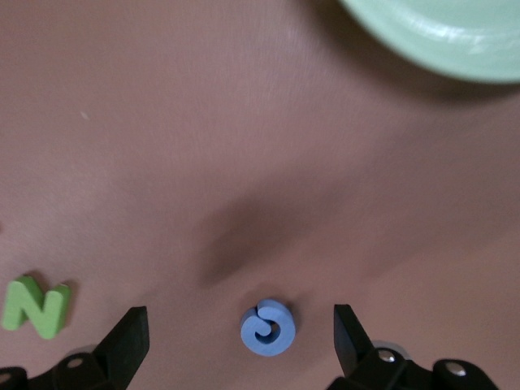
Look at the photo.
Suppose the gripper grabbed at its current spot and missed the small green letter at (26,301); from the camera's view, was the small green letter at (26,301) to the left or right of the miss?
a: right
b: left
b
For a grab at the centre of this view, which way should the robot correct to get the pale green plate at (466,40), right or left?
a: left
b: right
b
